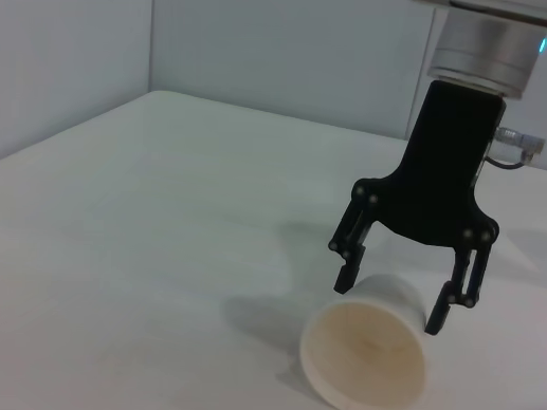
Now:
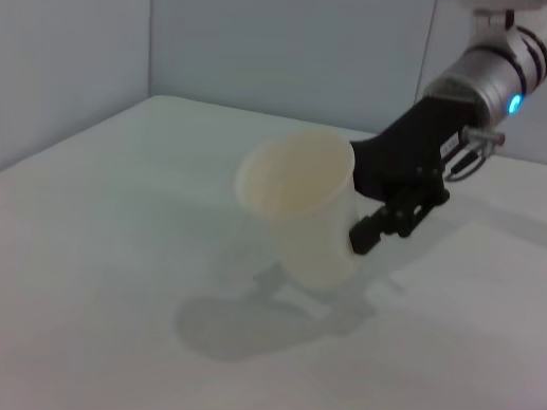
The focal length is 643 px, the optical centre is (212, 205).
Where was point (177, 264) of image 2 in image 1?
[171, 257]
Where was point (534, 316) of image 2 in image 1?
[526, 319]
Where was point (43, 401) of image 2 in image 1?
[33, 387]
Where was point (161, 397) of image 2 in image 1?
[151, 387]
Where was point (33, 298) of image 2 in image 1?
[26, 286]
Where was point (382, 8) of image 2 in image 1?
[384, 10]
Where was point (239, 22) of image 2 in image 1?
[242, 19]
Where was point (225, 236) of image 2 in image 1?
[221, 231]
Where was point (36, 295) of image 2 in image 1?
[30, 283]
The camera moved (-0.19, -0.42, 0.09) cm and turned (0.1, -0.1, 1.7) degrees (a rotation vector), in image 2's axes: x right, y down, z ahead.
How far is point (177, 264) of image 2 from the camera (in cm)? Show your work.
Same point in image 1: (171, 257)
Lens distortion: small
With the camera's turn undone = (171, 257) rotated by (-0.1, 0.1, -1.7) degrees = (174, 259)
Parallax in y = 259 - 264 = -5 px, too small to triangulate
Estimated depth ≈ 52.4 cm
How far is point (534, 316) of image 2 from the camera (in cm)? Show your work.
Same point in image 1: (526, 319)
Lens distortion: small
With the camera's turn undone = (526, 319) rotated by (-0.1, 0.1, -1.7) degrees = (531, 311)
Parallax in y = 311 - 316 = -5 px, too small to triangulate
Estimated depth ≈ 50.4 cm
